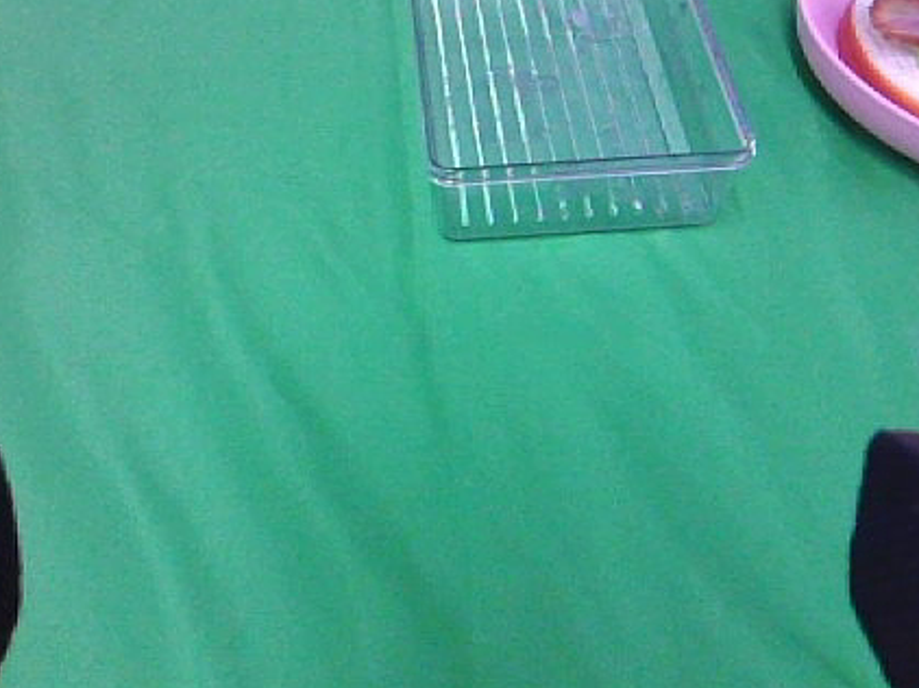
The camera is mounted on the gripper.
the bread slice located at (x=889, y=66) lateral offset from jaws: right 21.5 centimeters
